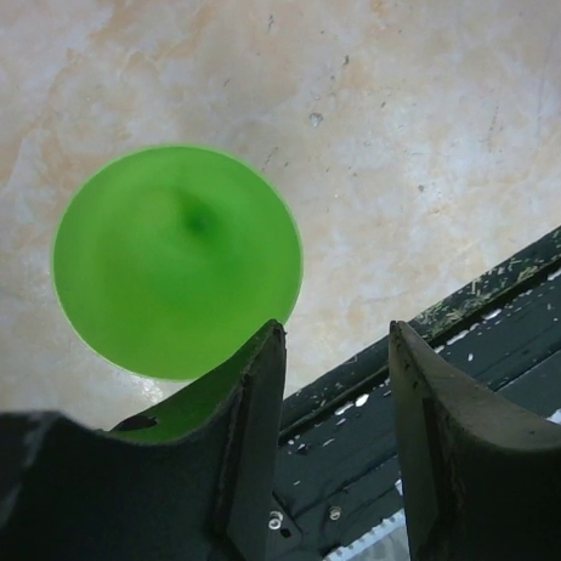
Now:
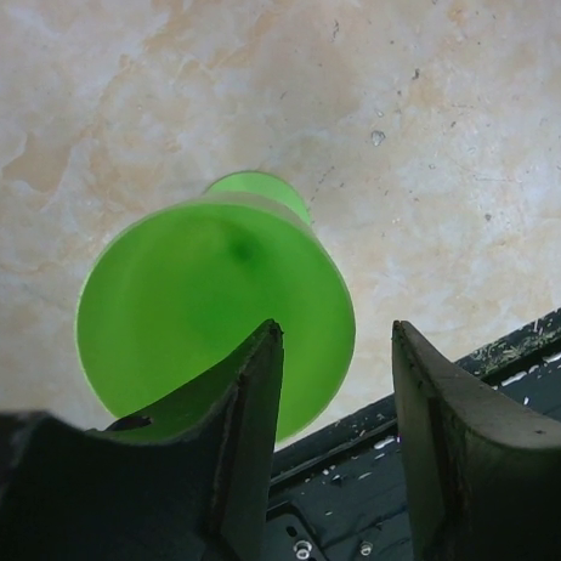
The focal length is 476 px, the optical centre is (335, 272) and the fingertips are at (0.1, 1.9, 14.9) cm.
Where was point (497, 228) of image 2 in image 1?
[430, 198]
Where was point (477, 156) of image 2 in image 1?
[407, 132]
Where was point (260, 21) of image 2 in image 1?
[200, 15]
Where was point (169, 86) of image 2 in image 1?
[117, 77]
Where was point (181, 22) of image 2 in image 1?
[125, 17]
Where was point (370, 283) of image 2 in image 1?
[319, 255]
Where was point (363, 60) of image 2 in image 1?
[298, 48]
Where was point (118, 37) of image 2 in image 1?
[64, 31]
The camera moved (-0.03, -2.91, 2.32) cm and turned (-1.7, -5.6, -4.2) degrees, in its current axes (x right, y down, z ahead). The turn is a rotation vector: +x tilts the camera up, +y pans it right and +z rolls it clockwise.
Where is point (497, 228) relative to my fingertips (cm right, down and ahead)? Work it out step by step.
Same point in image 1: (430, 198)
Lens distortion: small
Corrected for the turn = (430, 198) rotated by (1.7, 5.6, 4.2) degrees = (486, 191)
Parallax in y = 191 − 228 = -37 px
Pixels from centre = 191 − 272 = -81 px
Depth = (focal length × move down − pixels from centre × move ahead) ÷ parallax = (476 × (-2.91) − (-81) × 2.32) ÷ (-37) = (-1385.16 − (-187.92)) ÷ (-37) = -1197.24 ÷ (-37) = 32.4 cm
Right of the camera = (x − centre x) × depth ÷ focal length = (497 − 335) × 32.4 ÷ 476 = 11.0 cm
Down from the camera = (y − centre y) × depth ÷ focal length = (228 − 272) × 32.4 ÷ 476 = -3.0 cm
Offset = (right, down, depth) − fingertips = (11.0, -3.0, 32.4) − (0.1, 1.9, 14.9) = (10.9, -4.9, 17.5) cm
Between the fingers? no
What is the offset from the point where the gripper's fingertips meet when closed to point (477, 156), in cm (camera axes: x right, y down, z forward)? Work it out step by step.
Same point in image 1: (407, 132)
Lens distortion: small
Corrected for the turn = (407, 132) rotated by (1.7, 5.6, 4.2) degrees = (467, 121)
Parallax in y = 121 − 156 = -35 px
Pixels from centre = 121 − 272 = -151 px
Depth = (focal length × move down − pixels from centre × move ahead) ÷ parallax = (476 × (-2.91) − (-151) × 2.32) ÷ (-35) = (-1385.16 − (-350.32)) ÷ (-35) = -1034.84 ÷ (-35) = 29.6 cm
Right of the camera = (x − centre x) × depth ÷ focal length = (477 − 335) × 29.6 ÷ 476 = 8.8 cm
Down from the camera = (y − centre y) × depth ÷ focal length = (156 − 272) × 29.6 ÷ 476 = -7.2 cm
Offset = (right, down, depth) − fingertips = (8.8, -7.2, 29.6) − (0.1, 1.9, 14.9) = (8.7, -9.1, 14.7) cm
Between the fingers? no
